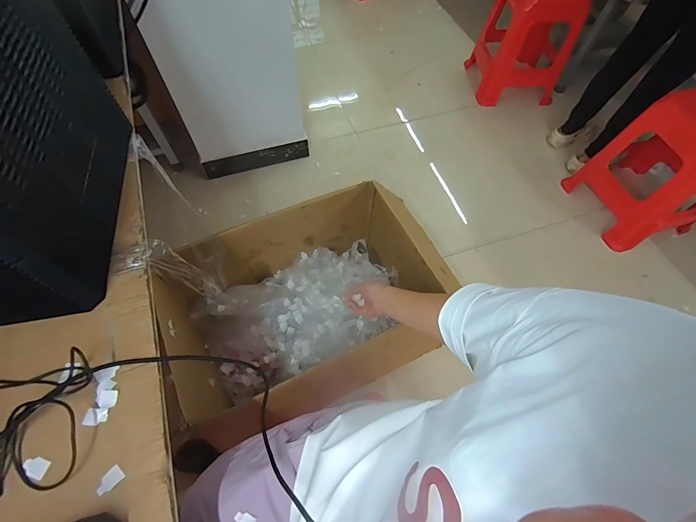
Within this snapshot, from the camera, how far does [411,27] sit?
202.5 cm

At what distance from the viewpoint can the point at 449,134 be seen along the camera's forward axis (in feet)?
5.854

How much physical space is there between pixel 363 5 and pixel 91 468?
2.565 metres

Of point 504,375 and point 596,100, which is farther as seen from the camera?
point 596,100

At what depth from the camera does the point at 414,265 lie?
860mm

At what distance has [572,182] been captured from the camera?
1390mm

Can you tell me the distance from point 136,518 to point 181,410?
1.007 ft

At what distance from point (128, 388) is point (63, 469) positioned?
9.5cm

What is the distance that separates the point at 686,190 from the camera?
3.648 ft

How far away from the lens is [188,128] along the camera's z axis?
123.5 centimetres

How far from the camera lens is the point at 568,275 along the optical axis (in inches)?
53.02

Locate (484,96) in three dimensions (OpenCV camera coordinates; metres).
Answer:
(0.675, -0.812, 1.661)

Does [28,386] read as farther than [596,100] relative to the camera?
No

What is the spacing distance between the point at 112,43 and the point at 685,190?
1.658 meters

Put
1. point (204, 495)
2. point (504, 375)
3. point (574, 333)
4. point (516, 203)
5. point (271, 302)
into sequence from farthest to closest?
point (516, 203) → point (271, 302) → point (204, 495) → point (504, 375) → point (574, 333)

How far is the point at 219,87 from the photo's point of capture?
1.164 m

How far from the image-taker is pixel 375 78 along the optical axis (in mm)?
1893

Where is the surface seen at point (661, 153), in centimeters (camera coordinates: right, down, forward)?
(123.6, -42.4, 132.3)

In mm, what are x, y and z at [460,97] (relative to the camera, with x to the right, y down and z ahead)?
(571, -829, 1702)

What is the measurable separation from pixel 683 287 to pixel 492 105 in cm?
109.0

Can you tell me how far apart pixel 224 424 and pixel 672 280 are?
1541 millimetres

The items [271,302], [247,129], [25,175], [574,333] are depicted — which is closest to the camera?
[574,333]

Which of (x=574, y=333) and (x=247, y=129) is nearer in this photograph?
(x=574, y=333)
